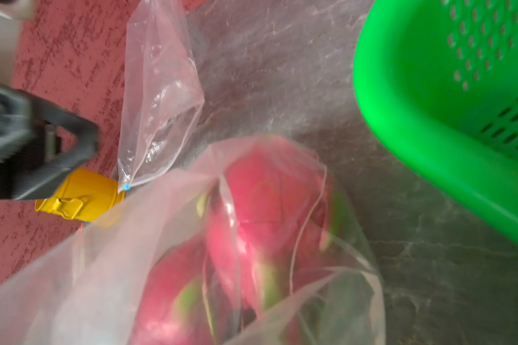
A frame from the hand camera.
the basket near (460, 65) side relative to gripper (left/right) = right
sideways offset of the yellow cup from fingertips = 28.1 centimeters left
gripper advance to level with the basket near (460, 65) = 8.7 centimeters
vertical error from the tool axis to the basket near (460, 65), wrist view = 9.3 centimeters up
